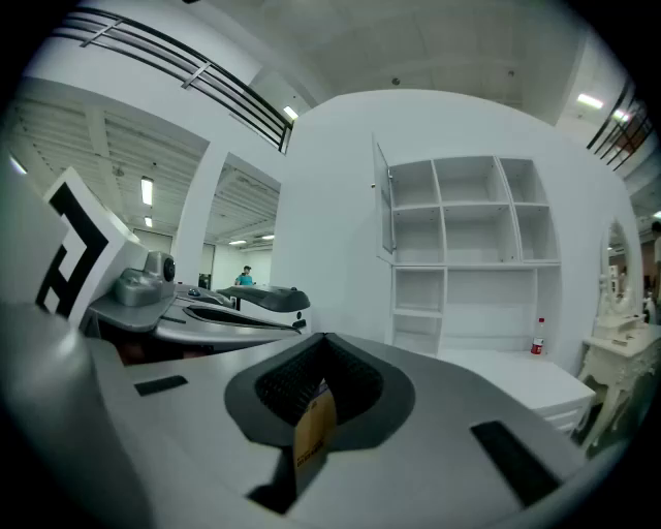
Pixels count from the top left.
pixel (323, 293) observed depth = 1.29 m
estimated 3D distance, pixel (219, 269) to pixel (261, 206) = 4.40 m
Euclidean distance pixel (364, 287) to pixel (206, 281) = 6.76 m
depth to pixel (364, 287) = 1.11 m
